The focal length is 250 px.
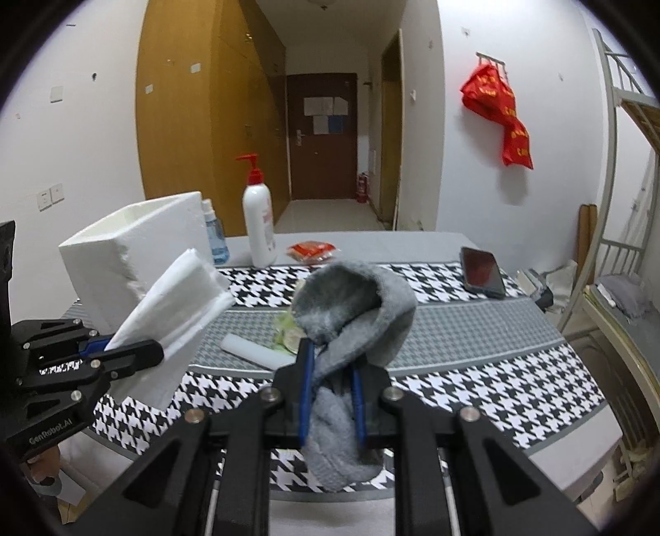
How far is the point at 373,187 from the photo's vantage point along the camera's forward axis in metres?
3.19

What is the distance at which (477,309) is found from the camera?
12.76 inches

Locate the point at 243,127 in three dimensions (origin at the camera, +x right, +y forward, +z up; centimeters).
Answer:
(-67.6, 162.4, 119.4)

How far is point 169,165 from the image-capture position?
1211 mm

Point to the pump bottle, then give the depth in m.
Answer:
[258, 224], 0.398 m

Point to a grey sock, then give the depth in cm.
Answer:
[354,305], 10.6 cm

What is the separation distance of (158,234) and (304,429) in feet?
0.89

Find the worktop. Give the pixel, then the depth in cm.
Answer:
[474,330], 29.1 cm

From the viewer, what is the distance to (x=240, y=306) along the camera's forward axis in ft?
1.14

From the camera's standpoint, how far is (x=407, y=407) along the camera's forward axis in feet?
0.23

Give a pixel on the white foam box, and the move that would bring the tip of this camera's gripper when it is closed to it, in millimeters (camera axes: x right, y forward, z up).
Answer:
(132, 256), offset (-203, 69, 61)

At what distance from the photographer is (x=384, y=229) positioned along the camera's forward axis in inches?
105.94

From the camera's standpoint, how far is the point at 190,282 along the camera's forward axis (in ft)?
0.45

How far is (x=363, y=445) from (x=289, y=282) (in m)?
0.34

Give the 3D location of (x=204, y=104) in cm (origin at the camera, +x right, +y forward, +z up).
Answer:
(-71.3, 103.5, 99.2)

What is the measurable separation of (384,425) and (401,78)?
2229 millimetres

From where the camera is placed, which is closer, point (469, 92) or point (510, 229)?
point (469, 92)

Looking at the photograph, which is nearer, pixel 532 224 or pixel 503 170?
pixel 503 170

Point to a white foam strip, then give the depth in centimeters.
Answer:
(251, 351), 26.1 centimeters

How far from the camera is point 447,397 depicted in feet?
0.69

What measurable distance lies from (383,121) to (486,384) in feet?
9.21

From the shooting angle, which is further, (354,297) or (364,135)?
(364,135)
